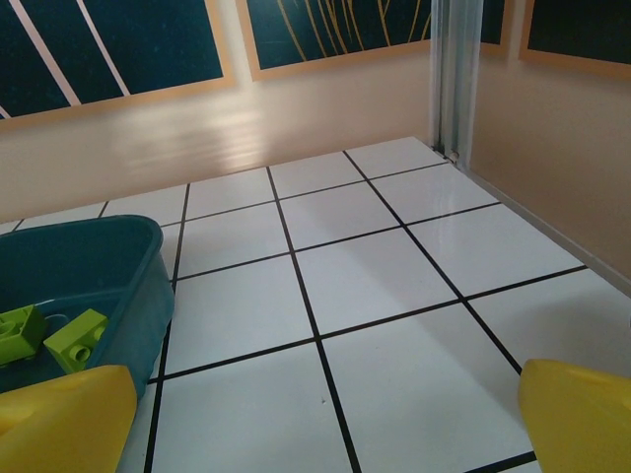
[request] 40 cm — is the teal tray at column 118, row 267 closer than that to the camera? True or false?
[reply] True
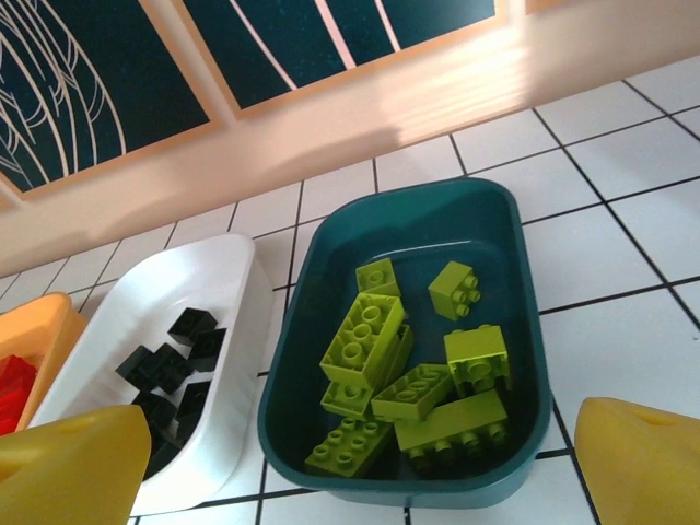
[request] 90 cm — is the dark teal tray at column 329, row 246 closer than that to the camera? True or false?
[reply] True
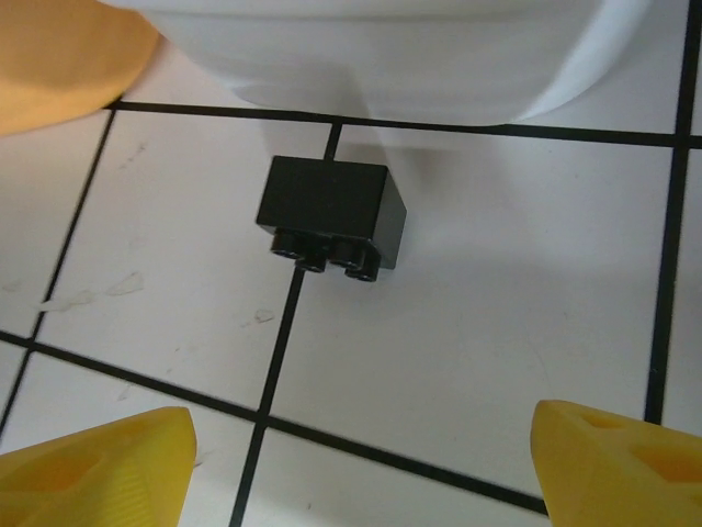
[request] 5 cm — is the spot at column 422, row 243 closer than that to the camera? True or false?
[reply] False
